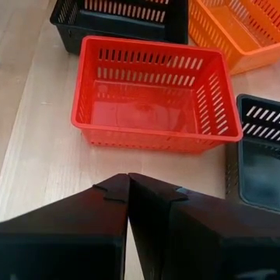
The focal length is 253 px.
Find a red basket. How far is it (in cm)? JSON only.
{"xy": [156, 92], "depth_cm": 31.6}
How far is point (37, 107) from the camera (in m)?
0.29
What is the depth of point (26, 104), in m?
0.29
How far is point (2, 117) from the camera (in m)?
0.28
